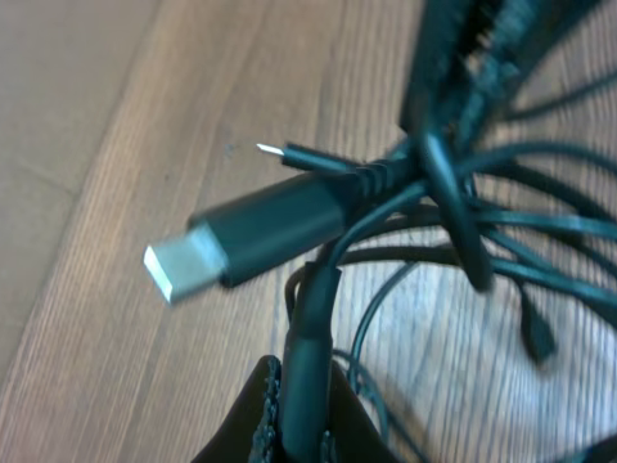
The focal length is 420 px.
- Which is further off, the point at x=98, y=102 or the point at x=256, y=374? Format: JSON
- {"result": "point at x=98, y=102"}
- Could you estimate how far the point at x=22, y=327 is from the camera? Use inches. Format: JSON
- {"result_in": 16.2}
- For this image, determine the depth of the point at x=256, y=184. Use inches. Format: JSON
- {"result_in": 14.6}
